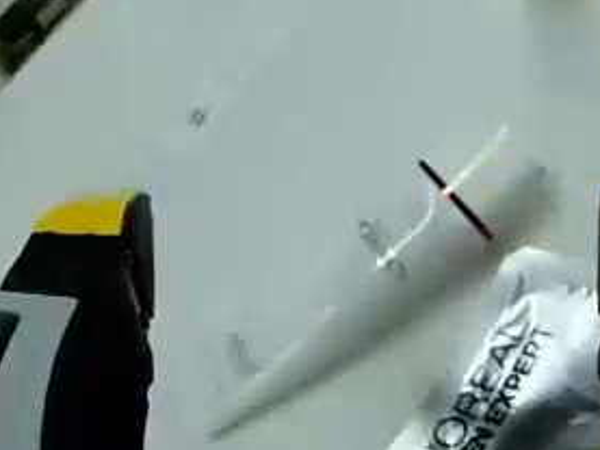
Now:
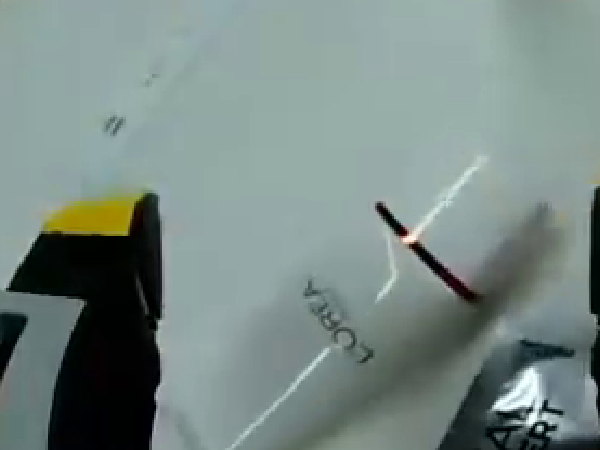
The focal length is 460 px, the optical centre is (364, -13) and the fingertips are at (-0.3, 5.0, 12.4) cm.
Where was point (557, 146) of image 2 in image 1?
[567, 139]
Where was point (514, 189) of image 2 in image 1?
[526, 156]
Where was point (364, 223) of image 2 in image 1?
[407, 182]
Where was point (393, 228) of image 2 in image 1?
[433, 180]
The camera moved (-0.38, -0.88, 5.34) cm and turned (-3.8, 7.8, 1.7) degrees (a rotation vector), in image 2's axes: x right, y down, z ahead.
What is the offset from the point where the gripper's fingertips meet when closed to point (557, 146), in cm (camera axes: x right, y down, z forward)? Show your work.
In image 1: (567, 139)
Lens distortion: large, but it mostly cancels out here
Without the rotation = (567, 139) rotated by (3.8, -7.8, -1.7) degrees = (497, 95)
Parallax in x = 497 - 557 = -60 px
Pixels from centre = 497 - 364 = 133 px
Depth = (focal length * move right - pixels from centre * move ahead) / parallax = (460 * (-0.38) - 133 * 5.34) / (-60) = (-174.8 - 710.22) / (-60) = -885.02 / (-60) = 14.8 cm
Right of the camera ~ 6.9 cm
Down from the camera ~ 5.7 cm
Offset = (right, down, depth) - fingertips = (6.9, 5.7, 14.8) - (-0.3, 5.0, 12.4) = (7.2, 0.7, 2.4) cm
Would the fingertips close on that exact spot? no
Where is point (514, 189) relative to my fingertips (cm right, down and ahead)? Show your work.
In image 1: (526, 156)
Lens distortion: large, but it mostly cancels out here
Without the rotation = (526, 156) rotated by (3.8, -7.8, -1.7) degrees = (460, 113)
Parallax in y = 113 - 189 = -76 px
Pixels from centre = 113 - (-13) = 126 px
Depth = (focal length * move down - pixels from centre * move ahead) / parallax = (460 * (-0.88) - 126 * 5.34) / (-76) = (-404.8 - 672.84) / (-76) = -1077.64 / (-76) = 14.2 cm
Right of the camera ~ 5.2 cm
Down from the camera ~ 7.0 cm
Offset = (right, down, depth) - fingertips = (5.2, 7.0, 14.2) - (-0.3, 5.0, 12.4) = (5.5, 2.0, 1.8) cm
Would the fingertips close on that exact spot? no
